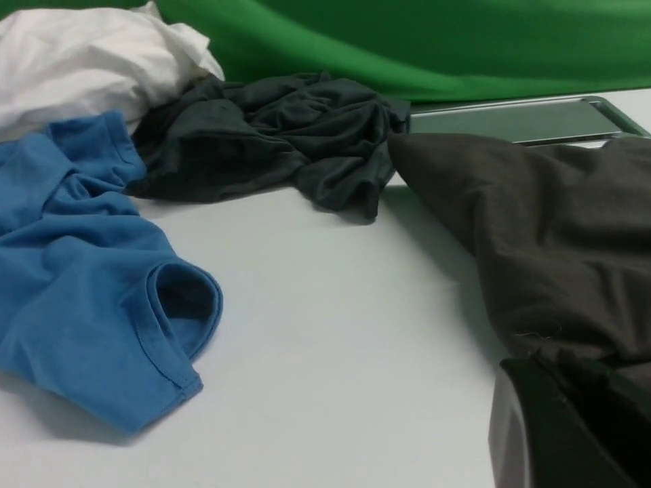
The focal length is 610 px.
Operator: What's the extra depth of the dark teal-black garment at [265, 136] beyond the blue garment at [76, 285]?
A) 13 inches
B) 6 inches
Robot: B
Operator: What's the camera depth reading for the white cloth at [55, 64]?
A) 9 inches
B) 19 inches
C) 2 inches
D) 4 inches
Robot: B
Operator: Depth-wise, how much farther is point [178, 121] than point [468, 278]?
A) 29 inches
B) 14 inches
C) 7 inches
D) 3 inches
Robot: D
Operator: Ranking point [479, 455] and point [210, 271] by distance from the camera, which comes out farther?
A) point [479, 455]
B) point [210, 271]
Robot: B
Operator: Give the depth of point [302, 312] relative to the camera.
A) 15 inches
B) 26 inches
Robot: A
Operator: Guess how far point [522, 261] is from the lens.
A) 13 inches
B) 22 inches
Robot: A
